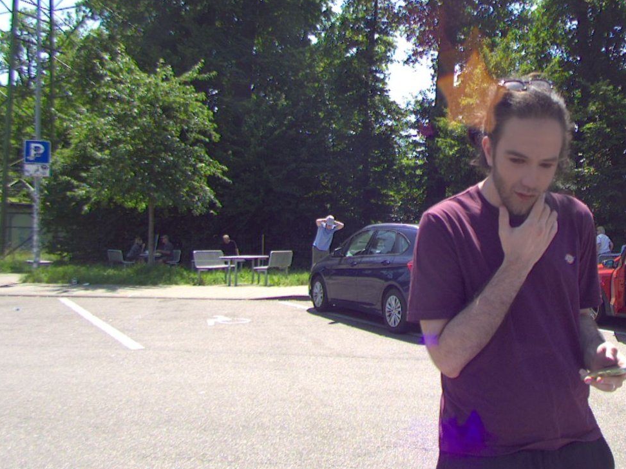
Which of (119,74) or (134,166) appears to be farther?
(134,166)

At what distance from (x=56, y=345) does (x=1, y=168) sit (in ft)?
99.1

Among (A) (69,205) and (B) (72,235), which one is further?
(B) (72,235)

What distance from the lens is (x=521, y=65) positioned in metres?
1.43

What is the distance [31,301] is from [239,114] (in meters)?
16.4

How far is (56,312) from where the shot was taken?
39.7 ft

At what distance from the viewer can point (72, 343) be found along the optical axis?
343 inches

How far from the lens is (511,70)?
1.47m

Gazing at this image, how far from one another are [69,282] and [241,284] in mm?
4338

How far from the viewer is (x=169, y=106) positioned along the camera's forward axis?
19530mm

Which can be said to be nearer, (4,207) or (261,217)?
(261,217)

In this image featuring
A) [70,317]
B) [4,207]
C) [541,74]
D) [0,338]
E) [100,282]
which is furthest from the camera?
[4,207]

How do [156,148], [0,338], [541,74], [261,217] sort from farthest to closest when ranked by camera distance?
[261,217]
[156,148]
[0,338]
[541,74]

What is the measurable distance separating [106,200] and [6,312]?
8.17 metres

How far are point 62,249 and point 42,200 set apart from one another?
2441 mm

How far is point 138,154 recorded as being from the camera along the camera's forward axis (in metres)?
19.1

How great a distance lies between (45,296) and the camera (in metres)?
14.9

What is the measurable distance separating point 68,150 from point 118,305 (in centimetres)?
2180

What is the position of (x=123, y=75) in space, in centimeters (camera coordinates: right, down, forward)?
(-524, -437, 1938)

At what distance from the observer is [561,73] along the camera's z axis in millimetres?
1381

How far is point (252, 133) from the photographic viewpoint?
27538 millimetres

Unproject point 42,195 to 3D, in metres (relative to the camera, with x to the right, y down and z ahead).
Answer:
(-12.41, -1.79, 32.65)

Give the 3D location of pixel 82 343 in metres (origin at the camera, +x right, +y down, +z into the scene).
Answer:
(-2.86, 1.33, 8.80)
